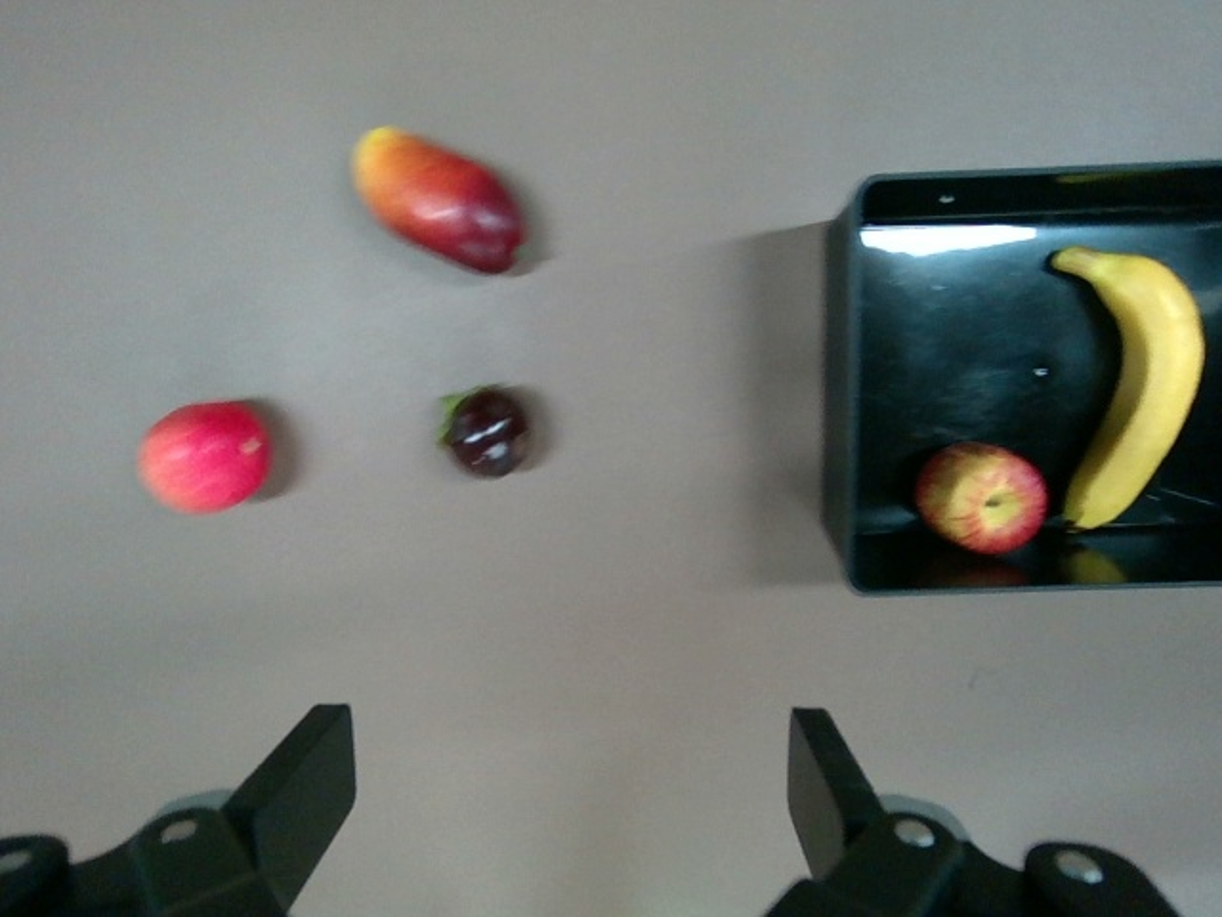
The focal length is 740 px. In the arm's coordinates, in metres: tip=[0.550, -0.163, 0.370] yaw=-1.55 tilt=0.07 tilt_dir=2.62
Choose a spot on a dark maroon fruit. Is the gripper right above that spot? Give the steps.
Dark maroon fruit: pixel (485, 430)
Spot straight below the gripper: (622, 473)
Gap right in the image ≈ -0.086 m
Gap up in the image ≈ 0.039 m
Image right, in the arm's axes = (cos(yaw), sin(yaw)) = (cos(-1.55), sin(-1.55)) = (0.021, -1.000)
Image up, in the arm's axes = (-sin(yaw), cos(yaw)) = (1.000, 0.021)
Move = gap right * image right + gap up * image up = -0.086 * (0.021, -1.000) + 0.039 * (1.000, 0.021) = (0.037, 0.087) m
Target = tip + move = (0.550, -0.163) + (0.037, 0.087) = (0.587, -0.076) m
Length of the move = sqrt(0.037^2 + 0.087^2) = 0.095 m
Lined up (within 0.02 m)? 0.095 >= 0.02, so no
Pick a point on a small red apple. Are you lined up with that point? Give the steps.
Small red apple: pixel (982, 495)
Spot straight below the gripper: (622, 473)
Gap right in the image ≈ 0.229 m
Gap up in the image ≈ -0.007 m
Image right, in the arm's axes = (cos(yaw), sin(yaw)) = (cos(-1.55), sin(-1.55)) = (0.021, -1.000)
Image up, in the arm's axes = (-sin(yaw), cos(yaw)) = (1.000, 0.021)
Move = gap right * image right + gap up * image up = 0.229 * (0.021, -1.000) + (-0.007) * (1.000, 0.021) = (-0.002, -0.229) m
Target = tip + move = (0.550, -0.163) + (-0.002, -0.229) = (0.548, -0.392) m
Length of the move = sqrt((-0.002)^2 + (-0.229)^2) = 0.229 m
Lined up (within 0.02 m)? 0.229 >= 0.02, so no
